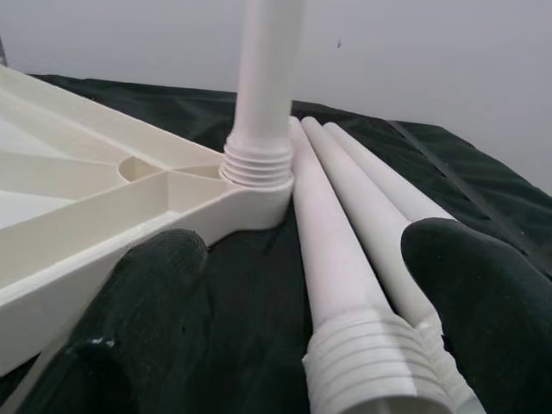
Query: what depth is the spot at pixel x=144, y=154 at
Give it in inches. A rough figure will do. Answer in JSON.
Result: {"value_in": 10}
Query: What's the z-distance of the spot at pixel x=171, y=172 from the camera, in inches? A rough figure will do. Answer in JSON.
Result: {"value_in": 8}
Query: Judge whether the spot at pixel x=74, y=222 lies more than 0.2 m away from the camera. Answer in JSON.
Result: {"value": false}
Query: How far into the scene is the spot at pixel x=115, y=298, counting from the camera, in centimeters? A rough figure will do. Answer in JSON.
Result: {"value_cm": 6}
